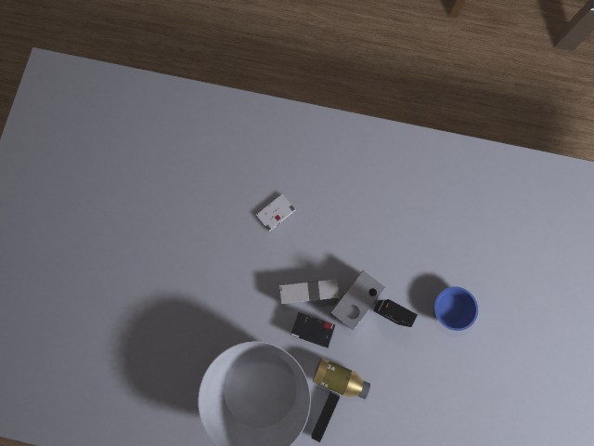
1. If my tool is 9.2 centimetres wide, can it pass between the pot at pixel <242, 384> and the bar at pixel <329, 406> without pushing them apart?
no
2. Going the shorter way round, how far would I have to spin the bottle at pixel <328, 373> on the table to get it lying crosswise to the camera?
22°
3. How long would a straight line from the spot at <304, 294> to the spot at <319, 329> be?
7.2 centimetres
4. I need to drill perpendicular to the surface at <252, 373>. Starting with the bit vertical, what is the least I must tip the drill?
0°
